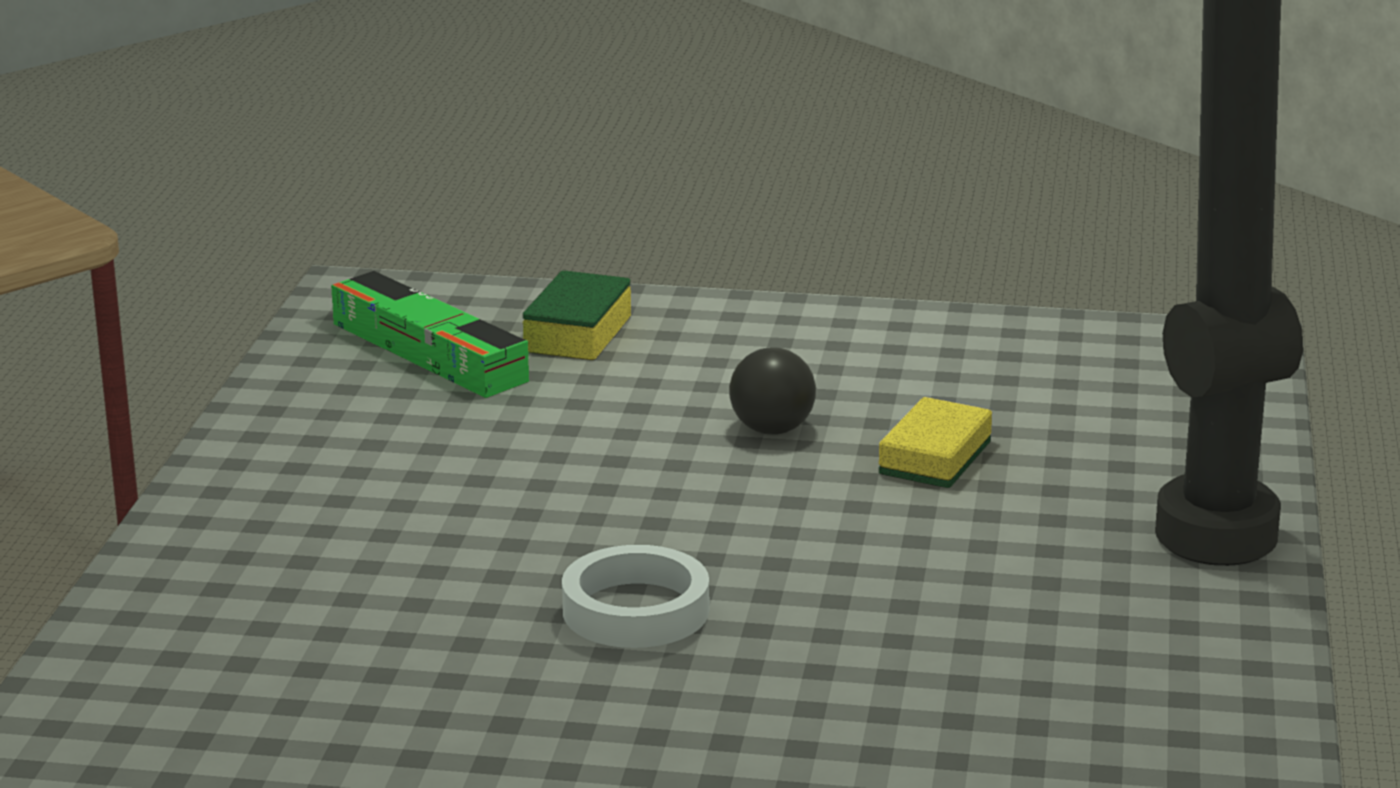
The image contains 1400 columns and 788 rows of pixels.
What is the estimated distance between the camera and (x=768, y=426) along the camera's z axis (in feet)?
6.925

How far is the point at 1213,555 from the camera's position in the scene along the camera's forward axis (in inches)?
76.29

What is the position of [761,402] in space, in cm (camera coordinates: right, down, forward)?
(4.6, 0.6, 209.9)

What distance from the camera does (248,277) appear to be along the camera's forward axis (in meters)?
4.285

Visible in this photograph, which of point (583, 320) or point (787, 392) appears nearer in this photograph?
point (787, 392)

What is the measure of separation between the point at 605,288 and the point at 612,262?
2.029 meters

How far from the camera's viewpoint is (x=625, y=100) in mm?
5023

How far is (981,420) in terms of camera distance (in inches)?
82.53

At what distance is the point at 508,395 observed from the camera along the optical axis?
2.203 m

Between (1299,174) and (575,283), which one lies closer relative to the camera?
(575,283)

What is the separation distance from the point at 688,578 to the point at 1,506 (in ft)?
6.307

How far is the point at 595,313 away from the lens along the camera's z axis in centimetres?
226.1

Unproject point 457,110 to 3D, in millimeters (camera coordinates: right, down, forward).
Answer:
(-433, -506, 4978)

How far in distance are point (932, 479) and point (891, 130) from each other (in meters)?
2.869

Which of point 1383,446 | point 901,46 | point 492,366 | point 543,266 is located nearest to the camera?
point 492,366

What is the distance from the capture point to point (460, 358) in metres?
2.207

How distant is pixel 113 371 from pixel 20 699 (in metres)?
1.511
